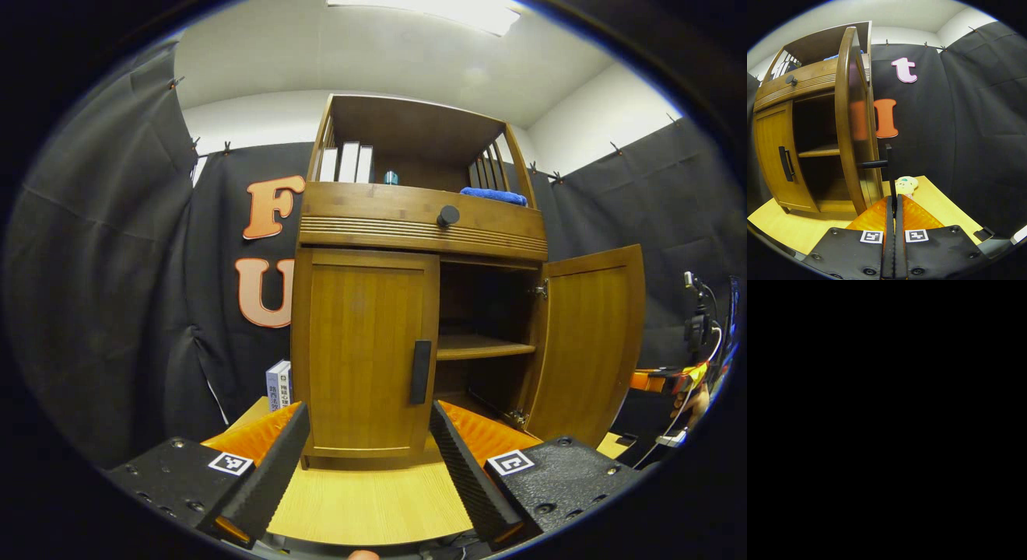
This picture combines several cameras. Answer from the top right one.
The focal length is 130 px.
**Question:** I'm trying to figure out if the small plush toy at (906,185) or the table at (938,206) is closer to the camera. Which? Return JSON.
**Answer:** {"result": "table"}

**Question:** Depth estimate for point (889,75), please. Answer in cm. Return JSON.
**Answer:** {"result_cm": 90.9}

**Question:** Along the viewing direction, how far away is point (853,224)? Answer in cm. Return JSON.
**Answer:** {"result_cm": 7.4}

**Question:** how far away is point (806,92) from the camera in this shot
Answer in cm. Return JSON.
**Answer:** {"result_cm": 32.7}

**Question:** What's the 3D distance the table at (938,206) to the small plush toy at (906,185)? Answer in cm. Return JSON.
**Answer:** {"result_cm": 26.7}

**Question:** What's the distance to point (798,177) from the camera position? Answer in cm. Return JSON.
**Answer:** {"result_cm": 36.5}

